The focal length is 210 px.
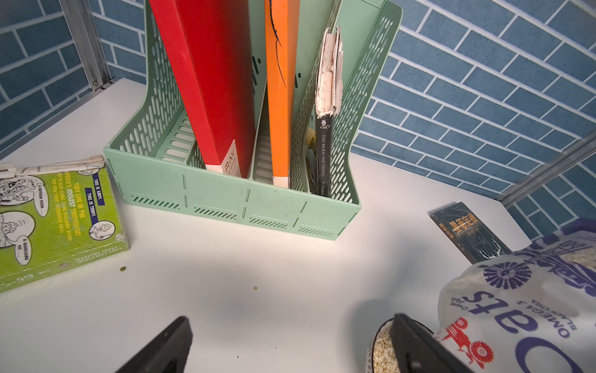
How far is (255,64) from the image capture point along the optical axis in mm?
388

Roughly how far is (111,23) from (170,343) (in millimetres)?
597

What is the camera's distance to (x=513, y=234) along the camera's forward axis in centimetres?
57.1

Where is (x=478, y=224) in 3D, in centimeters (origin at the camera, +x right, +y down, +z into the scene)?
(46.0, 5.7, 51.4)

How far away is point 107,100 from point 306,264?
1.570 feet

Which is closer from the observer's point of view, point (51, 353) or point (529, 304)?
point (529, 304)

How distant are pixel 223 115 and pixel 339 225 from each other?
220mm

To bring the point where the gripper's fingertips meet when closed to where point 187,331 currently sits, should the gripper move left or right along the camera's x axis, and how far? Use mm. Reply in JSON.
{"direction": "left", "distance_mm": 44}

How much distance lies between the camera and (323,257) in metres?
0.333

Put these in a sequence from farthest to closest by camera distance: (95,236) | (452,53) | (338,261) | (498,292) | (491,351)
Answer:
(452,53), (338,261), (95,236), (498,292), (491,351)

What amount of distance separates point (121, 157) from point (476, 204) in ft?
2.698

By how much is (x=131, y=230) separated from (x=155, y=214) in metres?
0.033

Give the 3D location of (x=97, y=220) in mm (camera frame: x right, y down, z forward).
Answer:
(-224, 22, 242)

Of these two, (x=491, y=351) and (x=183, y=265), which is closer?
(x=491, y=351)

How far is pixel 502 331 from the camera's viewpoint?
0.143m

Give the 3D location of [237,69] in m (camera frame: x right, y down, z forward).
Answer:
(-0.074, -0.167, 0.287)

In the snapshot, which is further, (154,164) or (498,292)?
(154,164)

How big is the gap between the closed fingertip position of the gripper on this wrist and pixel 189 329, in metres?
0.045

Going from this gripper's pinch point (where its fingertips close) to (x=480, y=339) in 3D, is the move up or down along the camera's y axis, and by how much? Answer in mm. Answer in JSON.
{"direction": "down", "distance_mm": 44}

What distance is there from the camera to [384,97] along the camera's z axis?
48.3 centimetres

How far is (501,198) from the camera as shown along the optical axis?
67.5cm

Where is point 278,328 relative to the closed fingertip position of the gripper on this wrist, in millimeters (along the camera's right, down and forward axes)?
(-16, 94, 158)

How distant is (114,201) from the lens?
0.850 ft

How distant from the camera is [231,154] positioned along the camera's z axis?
28.2 cm

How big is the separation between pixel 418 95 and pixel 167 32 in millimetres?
509

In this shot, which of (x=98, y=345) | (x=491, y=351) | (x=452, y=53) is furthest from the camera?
(x=452, y=53)

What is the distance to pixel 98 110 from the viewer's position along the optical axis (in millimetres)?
385
